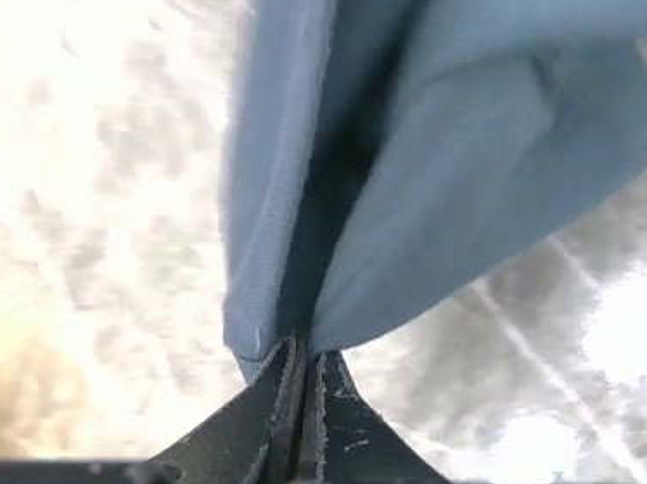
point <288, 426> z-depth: 9 cm
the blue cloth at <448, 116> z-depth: 18 cm
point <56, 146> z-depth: 26 cm
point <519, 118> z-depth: 19 cm
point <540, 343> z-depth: 22 cm
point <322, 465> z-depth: 8 cm
